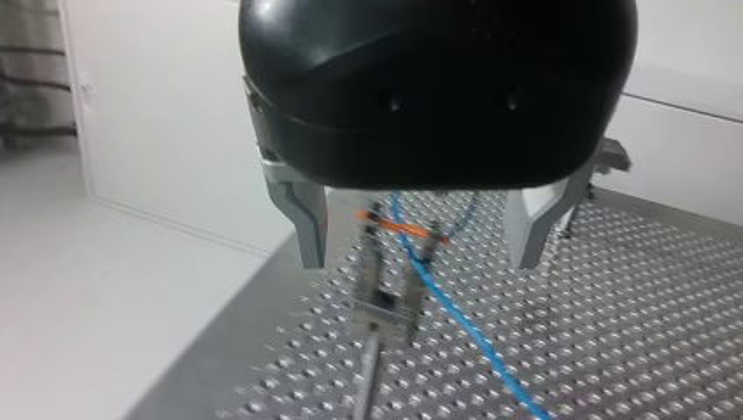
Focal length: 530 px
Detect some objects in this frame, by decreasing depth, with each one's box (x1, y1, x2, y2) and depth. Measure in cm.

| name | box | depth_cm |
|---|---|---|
| blue cable | [447, 192, 480, 240] | 59.8 |
| metal clamp stand | [352, 203, 443, 420] | 24.0 |

